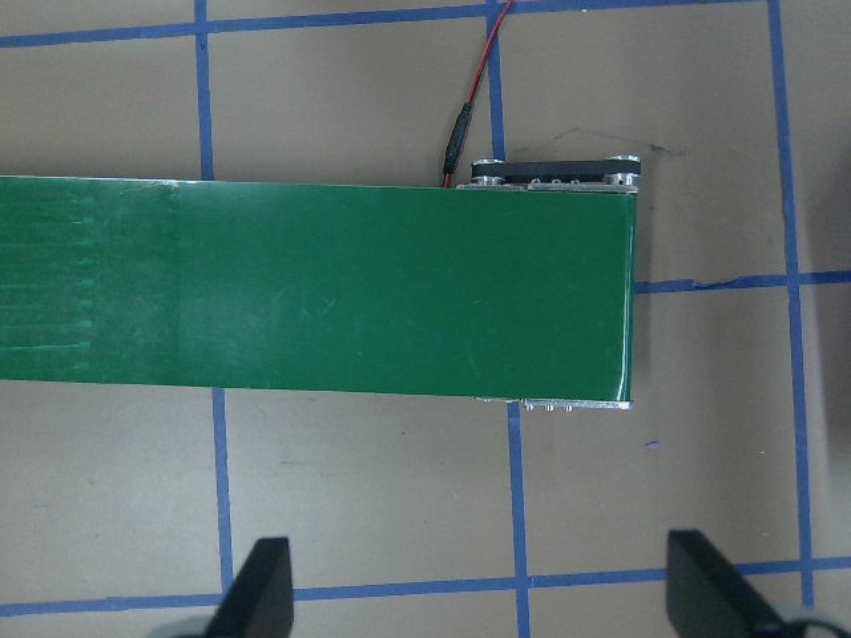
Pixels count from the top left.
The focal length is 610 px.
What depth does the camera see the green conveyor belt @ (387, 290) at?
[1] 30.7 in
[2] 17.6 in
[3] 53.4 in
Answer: 2
